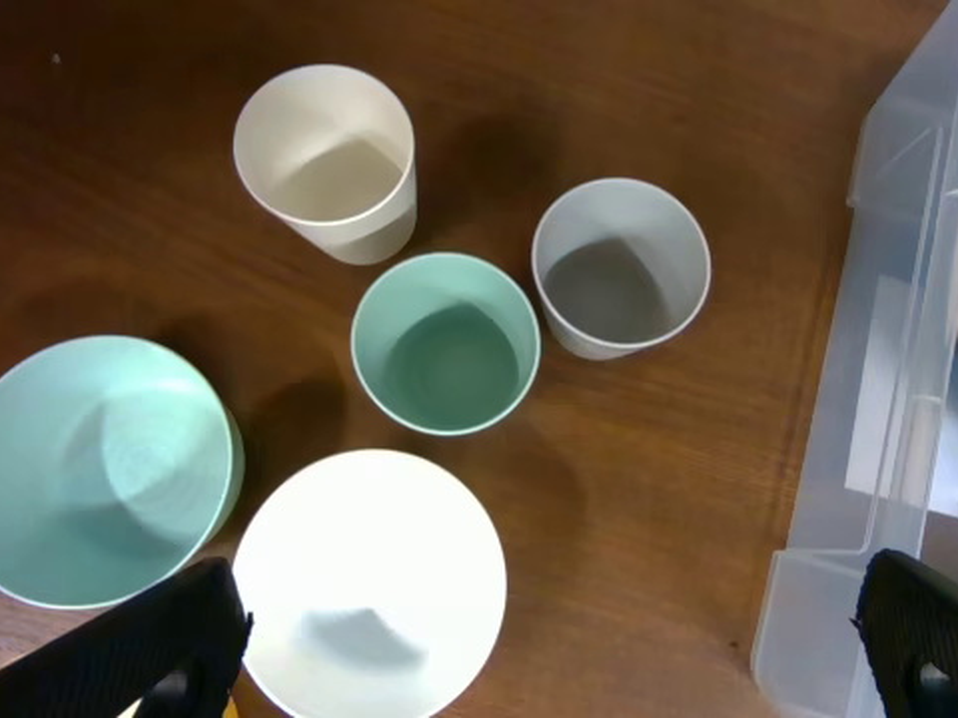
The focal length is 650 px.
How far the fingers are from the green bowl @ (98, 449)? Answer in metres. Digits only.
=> 0.331
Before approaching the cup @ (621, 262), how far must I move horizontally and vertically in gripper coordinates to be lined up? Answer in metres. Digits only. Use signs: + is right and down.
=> (0.034, 0.035)
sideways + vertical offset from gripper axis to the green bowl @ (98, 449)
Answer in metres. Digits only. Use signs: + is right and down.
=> (-0.235, 0.113)
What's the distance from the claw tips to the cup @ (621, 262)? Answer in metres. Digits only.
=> 0.275
